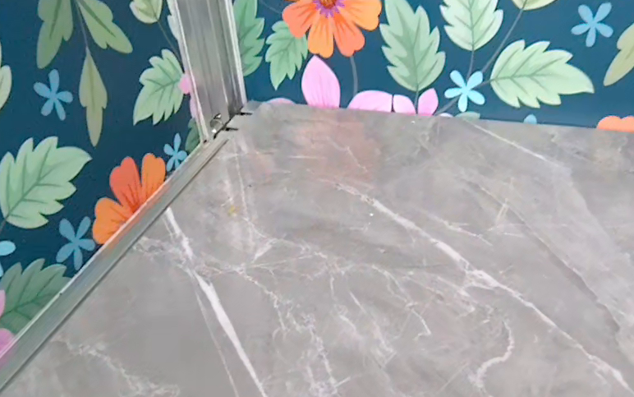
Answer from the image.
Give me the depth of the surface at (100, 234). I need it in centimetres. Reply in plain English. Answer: Somewhere near 43.1 centimetres.
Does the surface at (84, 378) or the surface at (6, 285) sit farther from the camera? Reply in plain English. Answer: The surface at (6, 285) is the more distant one.
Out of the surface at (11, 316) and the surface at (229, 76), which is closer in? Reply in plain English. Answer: The surface at (11, 316) is in front.
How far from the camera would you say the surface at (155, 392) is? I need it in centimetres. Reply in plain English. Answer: It's 24.6 centimetres away.
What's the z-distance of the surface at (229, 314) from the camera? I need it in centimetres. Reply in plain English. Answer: I'd say 28.3 centimetres.
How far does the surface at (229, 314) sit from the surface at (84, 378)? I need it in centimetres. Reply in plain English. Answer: Straight line: 7.2 centimetres.
